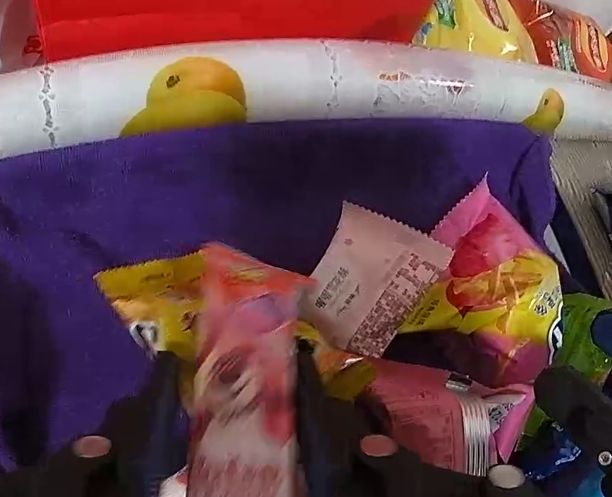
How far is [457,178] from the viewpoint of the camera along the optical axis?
0.239 meters

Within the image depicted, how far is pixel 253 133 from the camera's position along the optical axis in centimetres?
18.4

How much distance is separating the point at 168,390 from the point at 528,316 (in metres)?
0.141

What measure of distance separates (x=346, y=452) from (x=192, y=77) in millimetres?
144

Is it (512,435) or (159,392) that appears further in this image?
(512,435)

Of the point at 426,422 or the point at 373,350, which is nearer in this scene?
the point at 426,422

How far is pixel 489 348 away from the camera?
166mm

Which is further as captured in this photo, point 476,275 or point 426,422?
point 476,275

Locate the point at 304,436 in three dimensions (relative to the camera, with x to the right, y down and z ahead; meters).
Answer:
(0.001, 0.040, 0.086)

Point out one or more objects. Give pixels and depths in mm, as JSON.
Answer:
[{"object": "long pink stick packet", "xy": [240, 442], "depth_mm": 88}, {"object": "purple cloth", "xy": [29, 259], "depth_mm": 149}]

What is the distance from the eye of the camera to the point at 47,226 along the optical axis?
0.503ft

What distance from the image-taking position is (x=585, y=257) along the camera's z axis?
235 mm

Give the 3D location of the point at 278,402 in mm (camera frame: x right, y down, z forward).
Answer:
(-6, 35, 95)

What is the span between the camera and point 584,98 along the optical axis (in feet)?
0.934

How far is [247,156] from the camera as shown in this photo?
188 millimetres

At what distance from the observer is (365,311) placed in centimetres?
16.9

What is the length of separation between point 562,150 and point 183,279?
1.189 feet

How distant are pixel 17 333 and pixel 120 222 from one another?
6.4 centimetres
